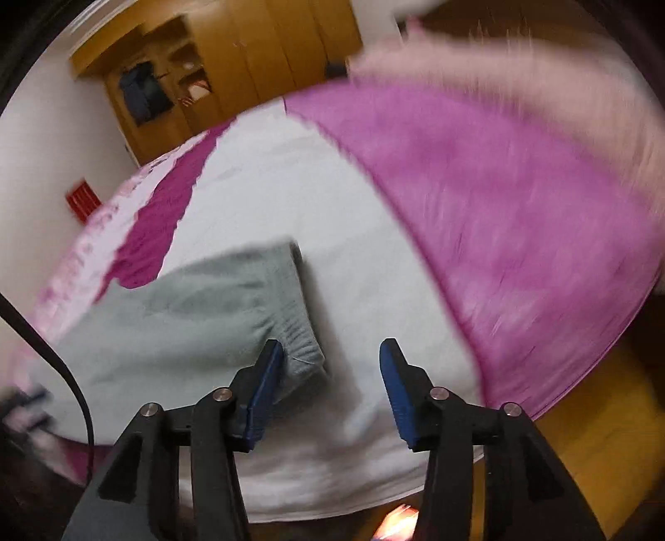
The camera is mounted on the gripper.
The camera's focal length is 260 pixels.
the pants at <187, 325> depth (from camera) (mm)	175
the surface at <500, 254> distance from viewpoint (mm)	177
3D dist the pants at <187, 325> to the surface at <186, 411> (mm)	129
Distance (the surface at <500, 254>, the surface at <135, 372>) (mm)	331
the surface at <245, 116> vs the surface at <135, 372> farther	surface at <245, 116>
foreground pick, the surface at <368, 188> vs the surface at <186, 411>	surface at <186, 411>
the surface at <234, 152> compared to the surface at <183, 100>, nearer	surface at <234, 152>
